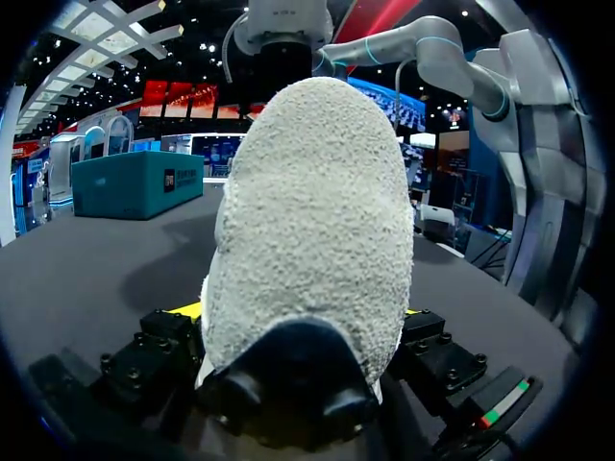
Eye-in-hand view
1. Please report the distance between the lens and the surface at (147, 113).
Looks like 356.8 centimetres.
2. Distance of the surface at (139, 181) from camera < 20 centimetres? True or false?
false
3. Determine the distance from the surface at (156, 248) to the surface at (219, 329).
About 24.0 centimetres, straight-line.
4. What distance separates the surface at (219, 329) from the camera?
About 5.1 centimetres from the camera.
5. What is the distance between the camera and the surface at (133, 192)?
Roughly 29.9 centimetres.
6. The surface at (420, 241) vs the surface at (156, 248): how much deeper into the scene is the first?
Close to 15.1 centimetres.
